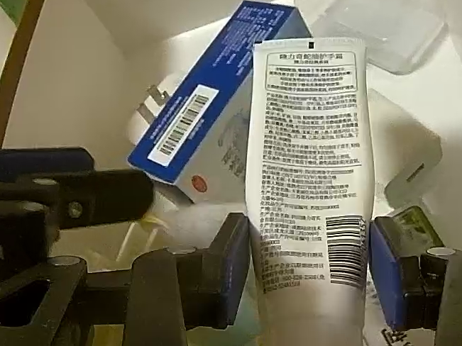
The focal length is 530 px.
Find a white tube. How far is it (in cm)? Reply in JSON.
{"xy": [309, 134], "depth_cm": 16.6}
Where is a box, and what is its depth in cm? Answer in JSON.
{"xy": [194, 147], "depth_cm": 25.7}
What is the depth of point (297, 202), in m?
0.15
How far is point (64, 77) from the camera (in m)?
0.32
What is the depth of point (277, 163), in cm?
15.9
